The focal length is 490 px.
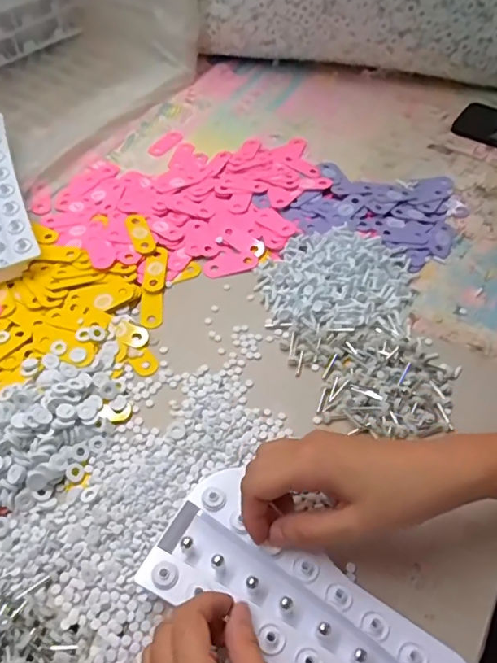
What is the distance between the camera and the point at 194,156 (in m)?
0.696

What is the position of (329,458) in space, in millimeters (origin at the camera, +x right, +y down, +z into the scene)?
(53, 83, 316)

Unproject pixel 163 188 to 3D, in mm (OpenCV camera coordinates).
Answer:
(-108, -177, 640)

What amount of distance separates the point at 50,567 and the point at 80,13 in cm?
83.2

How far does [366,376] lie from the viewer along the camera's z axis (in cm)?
46.5

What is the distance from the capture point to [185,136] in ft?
2.392

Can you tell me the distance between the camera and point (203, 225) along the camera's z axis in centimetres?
59.9

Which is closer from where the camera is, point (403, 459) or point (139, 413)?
point (403, 459)

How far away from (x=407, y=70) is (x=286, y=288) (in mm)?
455

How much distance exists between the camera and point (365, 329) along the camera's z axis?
0.510 m

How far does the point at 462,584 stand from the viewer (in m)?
0.361

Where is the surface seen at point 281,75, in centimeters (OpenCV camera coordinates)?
(4.9, -39.4, 82.5)

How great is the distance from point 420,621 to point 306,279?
0.334m

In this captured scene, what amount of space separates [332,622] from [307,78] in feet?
2.513

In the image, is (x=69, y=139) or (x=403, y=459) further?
(x=69, y=139)

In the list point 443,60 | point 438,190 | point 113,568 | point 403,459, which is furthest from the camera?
point 443,60

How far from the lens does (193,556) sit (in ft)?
1.183

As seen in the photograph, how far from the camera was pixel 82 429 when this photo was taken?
41.8 centimetres

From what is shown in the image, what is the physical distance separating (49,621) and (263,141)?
63.4 centimetres

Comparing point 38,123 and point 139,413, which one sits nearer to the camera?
point 139,413

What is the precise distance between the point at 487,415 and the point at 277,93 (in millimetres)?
575

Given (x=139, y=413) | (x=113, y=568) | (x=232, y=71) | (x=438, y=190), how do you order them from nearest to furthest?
(x=113, y=568) < (x=139, y=413) < (x=438, y=190) < (x=232, y=71)

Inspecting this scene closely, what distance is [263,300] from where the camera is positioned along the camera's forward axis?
53.3 cm
